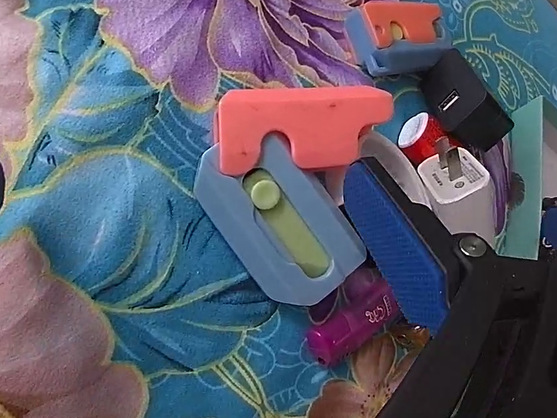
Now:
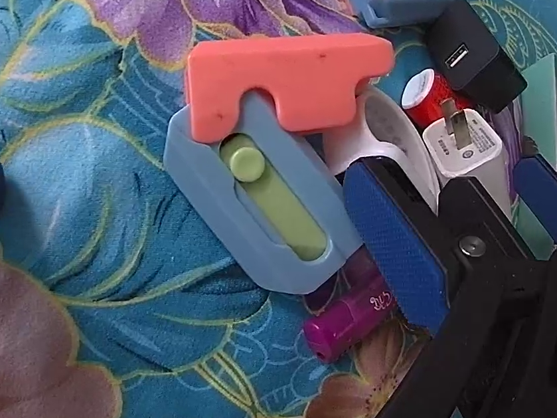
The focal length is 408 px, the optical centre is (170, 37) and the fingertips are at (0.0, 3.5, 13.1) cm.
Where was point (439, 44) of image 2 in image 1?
[433, 89]
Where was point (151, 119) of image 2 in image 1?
[182, 153]
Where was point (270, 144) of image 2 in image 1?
[285, 178]
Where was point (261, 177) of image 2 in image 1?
[276, 205]
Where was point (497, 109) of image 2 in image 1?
[486, 148]
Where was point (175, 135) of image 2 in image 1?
[206, 168]
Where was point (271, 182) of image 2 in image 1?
[285, 210]
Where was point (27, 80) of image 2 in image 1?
[76, 115]
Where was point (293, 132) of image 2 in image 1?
[304, 169]
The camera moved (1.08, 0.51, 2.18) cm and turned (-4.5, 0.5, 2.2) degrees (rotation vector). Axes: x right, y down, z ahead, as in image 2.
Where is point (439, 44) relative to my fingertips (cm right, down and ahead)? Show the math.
In image 1: (433, 89)
Lens distortion: too large to triangulate
Estimated depth ≈ 16.9 cm
Right of the camera ≈ 13.1 cm
Down from the camera ≈ 0.3 cm
Offset = (right, down, depth) - fingertips = (13.1, 0.3, 16.9) - (0.0, 3.5, 13.1) = (13.1, -3.2, 3.8) cm
Between the fingers? no
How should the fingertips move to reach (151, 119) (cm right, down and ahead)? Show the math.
In image 1: (182, 153)
Lens distortion: small
Without the rotation = (182, 153) rotated by (4.5, -0.5, -2.2) degrees = (182, 119)
Shift in x = 182 - 151 = 31 px
Pixels from centre = 182 - 170 = 12 px
Depth = (focal length × move right - pixels from centre × move ahead) / shift = (408 × 1.08 - 12 × 2.18) / 31 = (440.64 - 26.16) / 31 = 414.48 / 31 = 13.4 cm
Right of the camera = (x - centre x) × depth / focal length = (151 - 170) × 13.4 / 408 = -0.6 cm
Down from the camera = (y - centre y) × depth / focal length = (119 - 37) × 13.4 / 408 = 2.7 cm
Offset = (right, down, depth) - fingertips = (-0.6, 2.7, 13.4) - (0.0, 3.5, 13.1) = (-0.6, -0.8, 0.3) cm
Between the fingers? maybe
